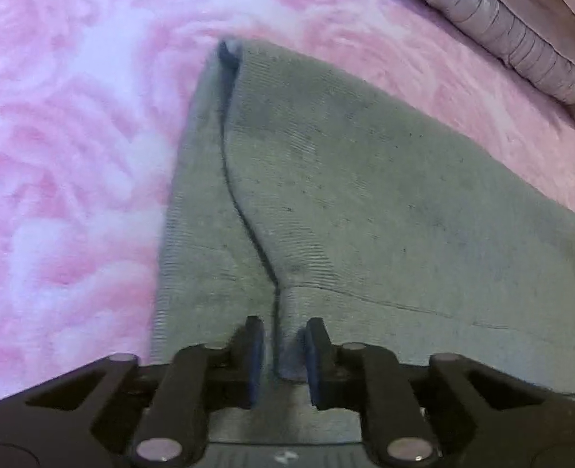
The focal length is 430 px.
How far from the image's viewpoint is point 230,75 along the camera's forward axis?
0.703ft

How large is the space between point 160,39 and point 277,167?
0.351 feet

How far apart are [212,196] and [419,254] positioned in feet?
0.376

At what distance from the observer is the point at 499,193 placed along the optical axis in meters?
0.281

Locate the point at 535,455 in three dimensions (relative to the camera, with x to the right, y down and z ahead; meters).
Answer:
(0.039, 0.035, 0.054)

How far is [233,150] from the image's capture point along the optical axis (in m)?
0.194

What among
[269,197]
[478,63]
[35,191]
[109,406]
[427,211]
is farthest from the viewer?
[478,63]

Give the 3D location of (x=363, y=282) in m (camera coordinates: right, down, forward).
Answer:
(0.035, 0.022, 0.198)

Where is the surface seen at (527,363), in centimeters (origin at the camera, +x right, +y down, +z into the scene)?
(15.7, 8.5, 24.3)

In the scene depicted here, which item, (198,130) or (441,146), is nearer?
(198,130)

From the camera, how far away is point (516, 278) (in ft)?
0.881

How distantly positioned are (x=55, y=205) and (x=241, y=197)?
79 millimetres

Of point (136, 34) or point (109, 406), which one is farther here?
point (136, 34)

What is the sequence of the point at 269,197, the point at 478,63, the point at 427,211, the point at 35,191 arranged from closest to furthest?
1. the point at 35,191
2. the point at 269,197
3. the point at 427,211
4. the point at 478,63

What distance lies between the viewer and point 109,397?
0.074 metres

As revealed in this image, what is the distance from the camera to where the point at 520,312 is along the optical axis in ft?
0.849

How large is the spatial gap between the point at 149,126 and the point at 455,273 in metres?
0.183

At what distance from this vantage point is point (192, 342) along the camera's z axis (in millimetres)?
155

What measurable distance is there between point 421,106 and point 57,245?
28.7 cm

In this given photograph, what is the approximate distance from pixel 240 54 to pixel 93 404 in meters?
0.182

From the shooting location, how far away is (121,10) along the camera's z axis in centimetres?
21.9

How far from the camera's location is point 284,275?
0.179 meters
